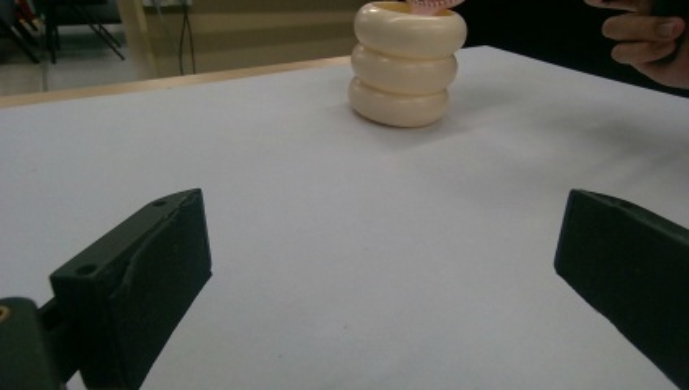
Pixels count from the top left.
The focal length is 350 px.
Input: Give me the range from the camera to the point at (465, 138). No need to be exact. Reply in plain English.
Output: That's 33 cm.
Input: I want to know how far the point at (327, 160) is from the point at (257, 18). No need to be exact. Reply in plain English.
Output: Looks like 143 cm.
Input: Can you measure the point at (364, 259) to the point at (335, 147)? No need to be exact. Reply in plain English.
Output: They're about 13 cm apart.
